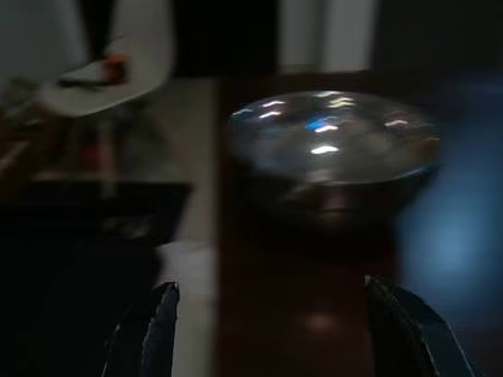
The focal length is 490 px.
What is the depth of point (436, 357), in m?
0.08
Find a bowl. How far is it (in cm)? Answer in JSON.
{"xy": [333, 161], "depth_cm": 38.5}
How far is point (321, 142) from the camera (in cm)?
39.9
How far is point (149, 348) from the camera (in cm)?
8.0
